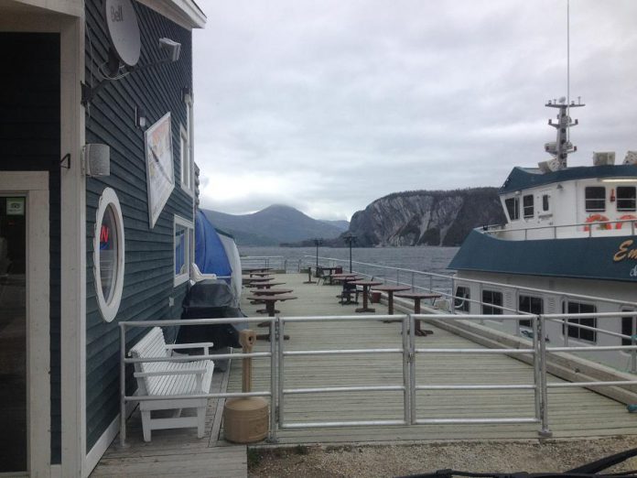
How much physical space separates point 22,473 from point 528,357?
651 cm

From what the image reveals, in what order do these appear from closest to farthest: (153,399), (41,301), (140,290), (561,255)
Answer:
(41,301) → (153,399) → (140,290) → (561,255)

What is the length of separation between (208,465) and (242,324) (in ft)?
14.0

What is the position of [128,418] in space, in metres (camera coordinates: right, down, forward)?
(-1.86, 1.75, 5.52)

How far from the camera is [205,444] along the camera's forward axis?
4.89 m

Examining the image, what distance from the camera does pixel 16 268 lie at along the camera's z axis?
4.05 metres

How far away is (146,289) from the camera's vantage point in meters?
6.72

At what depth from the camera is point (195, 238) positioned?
40.9ft

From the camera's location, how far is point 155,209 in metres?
7.14

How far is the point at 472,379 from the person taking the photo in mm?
7176

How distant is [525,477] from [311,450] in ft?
9.79

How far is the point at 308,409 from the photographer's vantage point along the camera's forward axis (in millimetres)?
5906

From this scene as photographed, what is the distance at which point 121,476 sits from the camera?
13.9 ft

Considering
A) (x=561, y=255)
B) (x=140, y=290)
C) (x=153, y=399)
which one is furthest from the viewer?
(x=561, y=255)

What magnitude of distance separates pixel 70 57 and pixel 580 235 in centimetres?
1378

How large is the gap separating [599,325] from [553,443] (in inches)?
328

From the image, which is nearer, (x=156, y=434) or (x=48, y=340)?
(x=48, y=340)

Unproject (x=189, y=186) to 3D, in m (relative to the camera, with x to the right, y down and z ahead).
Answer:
(-2.69, -1.10, 11.84)

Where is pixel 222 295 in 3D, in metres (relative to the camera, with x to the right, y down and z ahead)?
(-1.41, 0.83, 8.35)

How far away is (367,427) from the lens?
531 cm

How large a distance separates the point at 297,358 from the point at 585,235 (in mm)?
9650

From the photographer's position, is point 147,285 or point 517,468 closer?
point 517,468

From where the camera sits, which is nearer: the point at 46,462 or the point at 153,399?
the point at 46,462
